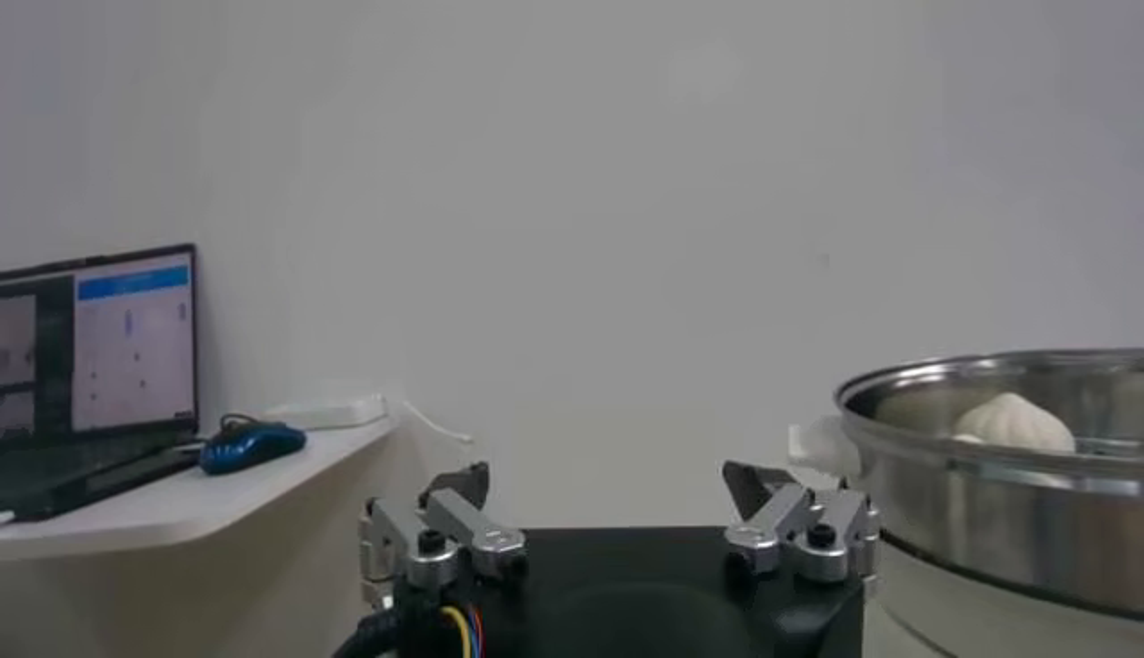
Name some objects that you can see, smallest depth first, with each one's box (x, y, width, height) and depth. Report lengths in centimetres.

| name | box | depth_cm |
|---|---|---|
| metal steamer pot | [835, 349, 309, 270] | 26.4 |
| white steamed bun | [955, 393, 119, 59] | 43.0 |
| blue computer mouse | [200, 418, 106, 58] | 53.5 |
| white power strip | [263, 393, 127, 38] | 68.3 |
| black laptop | [0, 245, 198, 275] | 76.9 |

